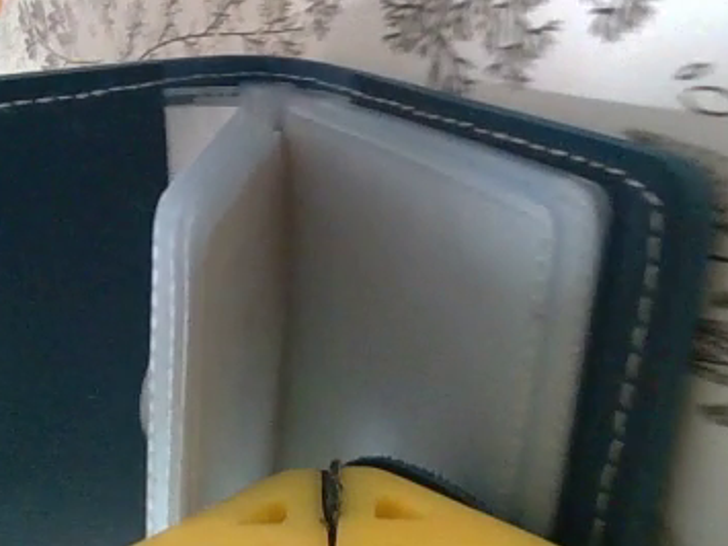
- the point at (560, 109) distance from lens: 8.7 centimeters.
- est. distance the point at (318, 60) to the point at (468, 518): 7.6 centimeters.
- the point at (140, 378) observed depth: 10.8 centimeters.
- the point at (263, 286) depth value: 10.4 centimeters.
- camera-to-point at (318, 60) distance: 12.6 centimeters.
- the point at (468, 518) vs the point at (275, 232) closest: The point at (468, 518).
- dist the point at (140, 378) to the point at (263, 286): 2.2 centimeters.
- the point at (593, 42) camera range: 8.2 centimeters.
